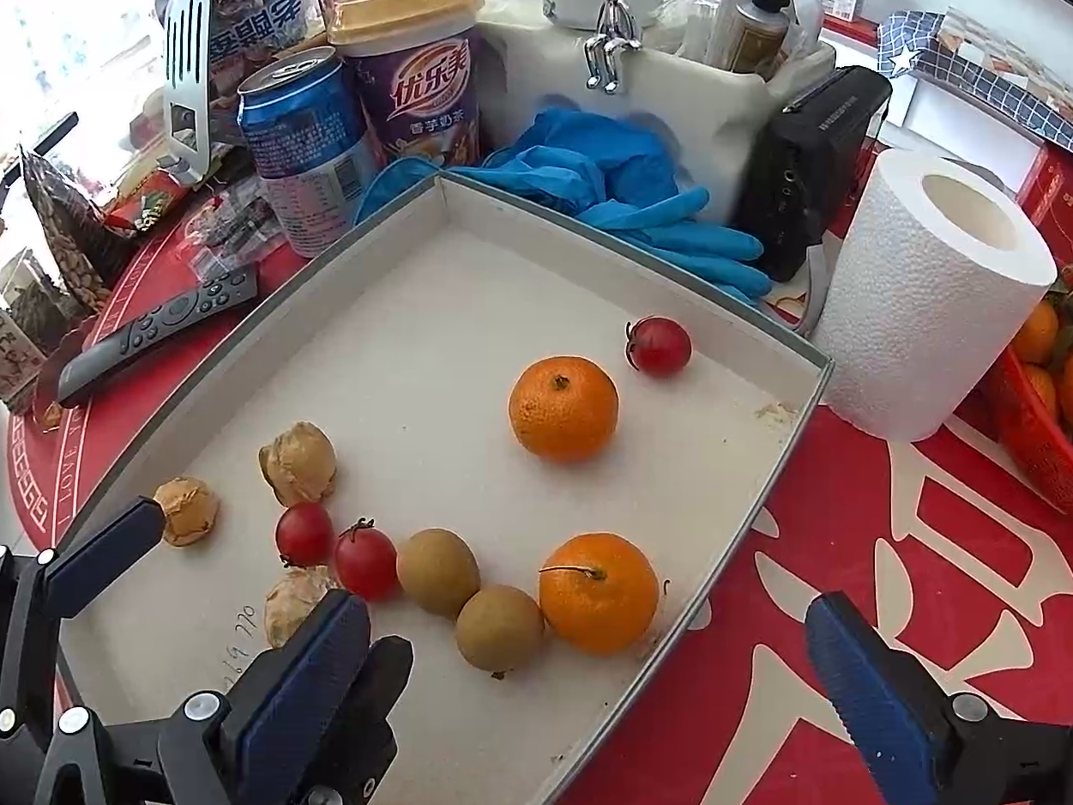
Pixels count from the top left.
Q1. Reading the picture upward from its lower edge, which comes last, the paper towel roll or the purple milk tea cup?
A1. the purple milk tea cup

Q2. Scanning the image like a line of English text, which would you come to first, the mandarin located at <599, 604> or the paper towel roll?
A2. the mandarin

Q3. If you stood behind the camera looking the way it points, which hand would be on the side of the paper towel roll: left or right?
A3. right

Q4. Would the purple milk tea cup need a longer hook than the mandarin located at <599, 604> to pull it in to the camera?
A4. yes

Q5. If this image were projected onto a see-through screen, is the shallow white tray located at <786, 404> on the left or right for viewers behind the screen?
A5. left

